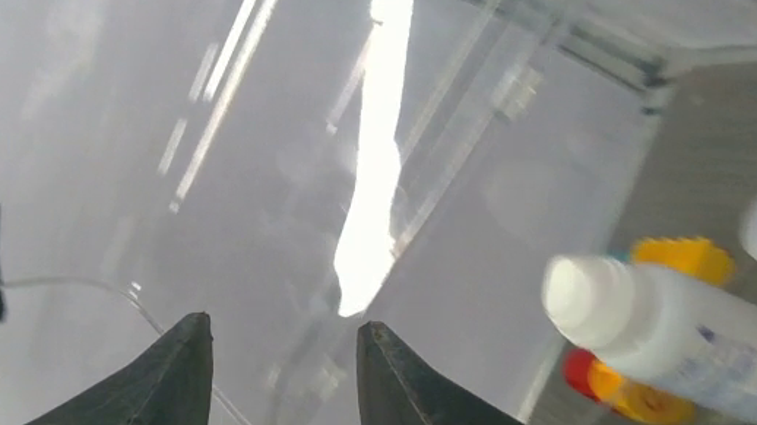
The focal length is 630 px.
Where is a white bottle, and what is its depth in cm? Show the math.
Position in the image: (691, 341)
Endpoints: (681, 397), (723, 292)
Size in the image = sqrt((723 - 681)^2 + (397 - 292)^2) = 113 px
Actual size: about 4.0 cm
Depth = focal length * actual size / size in the image = 630 * 4.0 / 113 = 22.3 cm
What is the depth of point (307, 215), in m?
0.617
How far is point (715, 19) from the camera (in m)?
0.519
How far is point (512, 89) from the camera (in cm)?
19.4
